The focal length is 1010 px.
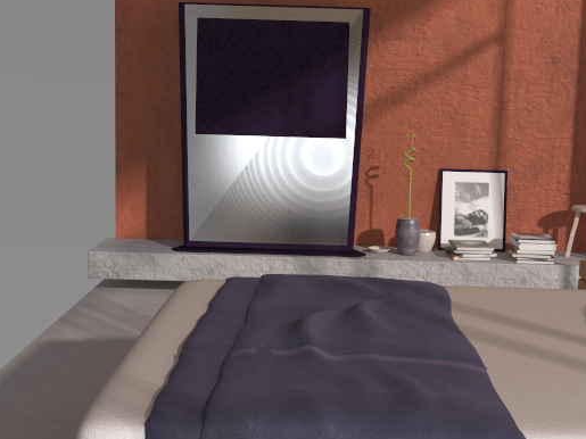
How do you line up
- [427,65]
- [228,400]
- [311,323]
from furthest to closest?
[427,65] → [311,323] → [228,400]

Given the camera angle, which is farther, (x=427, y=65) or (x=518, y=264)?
(x=427, y=65)

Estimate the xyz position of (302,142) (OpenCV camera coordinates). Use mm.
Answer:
(59, -490, 6469)

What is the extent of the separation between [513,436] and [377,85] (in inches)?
186

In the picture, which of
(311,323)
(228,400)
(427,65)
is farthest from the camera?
(427,65)

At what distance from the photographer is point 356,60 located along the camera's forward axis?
642 centimetres

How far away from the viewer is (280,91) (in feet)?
21.2

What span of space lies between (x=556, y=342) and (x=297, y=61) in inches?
143

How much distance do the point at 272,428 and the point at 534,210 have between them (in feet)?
16.2

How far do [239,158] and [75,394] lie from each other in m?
2.46

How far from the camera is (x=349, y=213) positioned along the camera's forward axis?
21.3ft

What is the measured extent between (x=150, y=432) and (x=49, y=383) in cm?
234

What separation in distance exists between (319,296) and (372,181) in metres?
3.33

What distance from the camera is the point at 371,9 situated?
678 centimetres

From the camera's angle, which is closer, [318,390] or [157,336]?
[318,390]

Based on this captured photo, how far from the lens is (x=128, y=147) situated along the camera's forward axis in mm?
6954

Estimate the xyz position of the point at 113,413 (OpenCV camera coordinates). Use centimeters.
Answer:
(-43, 47, 244)

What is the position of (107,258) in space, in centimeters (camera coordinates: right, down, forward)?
(-118, 25, 647)

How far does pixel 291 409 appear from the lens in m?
2.37

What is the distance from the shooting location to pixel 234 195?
6504mm

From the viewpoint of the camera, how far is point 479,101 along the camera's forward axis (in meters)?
6.84

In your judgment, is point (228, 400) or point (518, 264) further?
point (518, 264)

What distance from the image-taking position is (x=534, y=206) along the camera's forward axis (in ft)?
22.7
